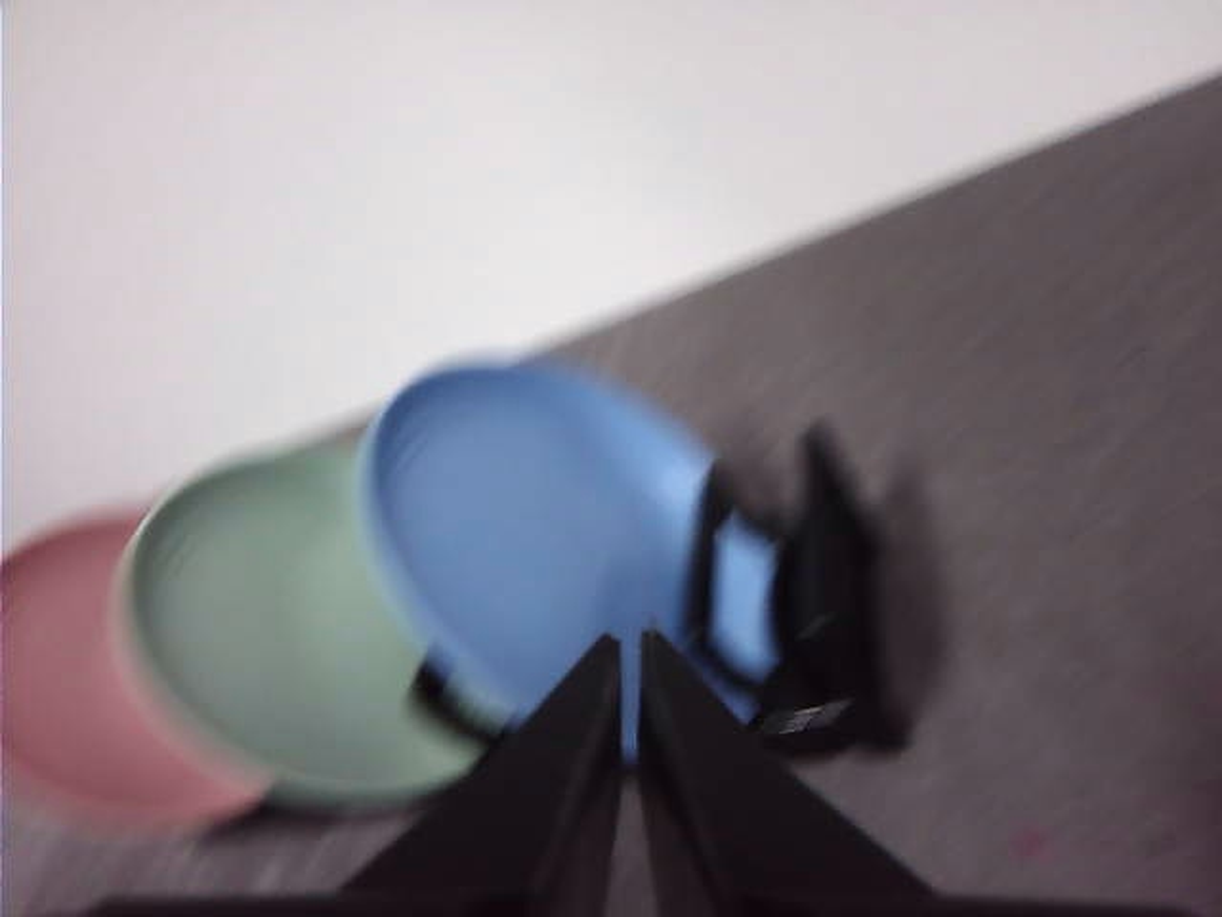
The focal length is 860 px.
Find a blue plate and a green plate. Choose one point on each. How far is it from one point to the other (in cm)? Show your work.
Blue plate: pixel (531, 495), depth ≈ 37.5 cm
Green plate: pixel (264, 639), depth ≈ 41.5 cm
Difference across the image ≈ 15.0 cm
Depth difference = 41.5 - 37.5 = 4.0 cm
Total distance = sqrt(difference across the image^2 + depth difference^2) = sqrt(15.0^2 + 4.0^2) = 15.5 cm
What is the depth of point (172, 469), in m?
0.864
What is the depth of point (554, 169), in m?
0.704
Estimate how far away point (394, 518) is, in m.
0.317
